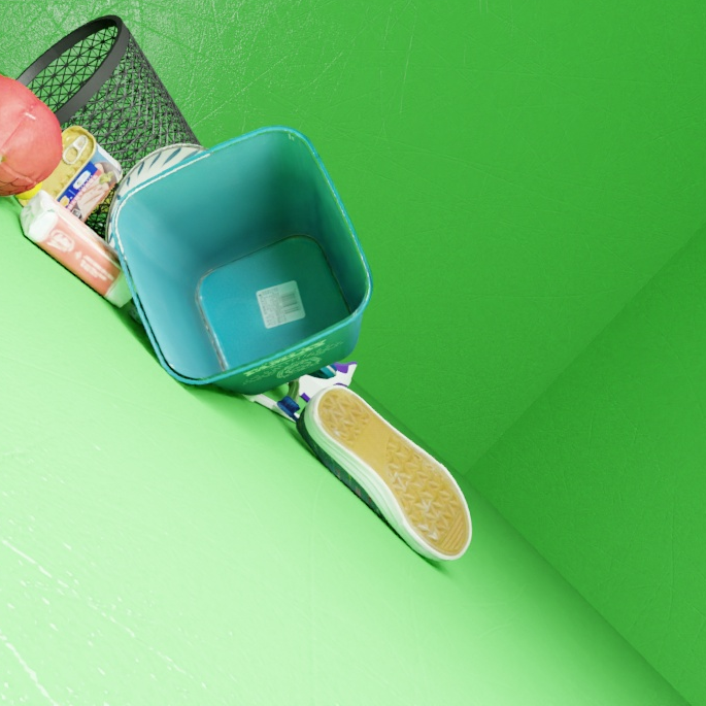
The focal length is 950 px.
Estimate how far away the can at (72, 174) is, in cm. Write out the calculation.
Edges: (81, 126), (24, 206)
Physical size parallel to the image plane ~ 10.1 cm
Size in pixels = sqrt((81 - 24)**2 + (206 - 126)**2) = 98 px
Distance = focal length * physical size / size in pixels = 950 * 10.1 / 98 = 97.9 cm
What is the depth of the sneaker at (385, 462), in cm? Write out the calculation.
Edges: (312, 398), (469, 545)
Physical size parallel to the image plane ~ 23.6 cm
Size in pixels = sqrt((469 - 312)**2 + (545 - 398)**2) = 215 px
Distance = focal length * physical size / size in pixels = 950 * 23.6 / 215 = 104.3 cm
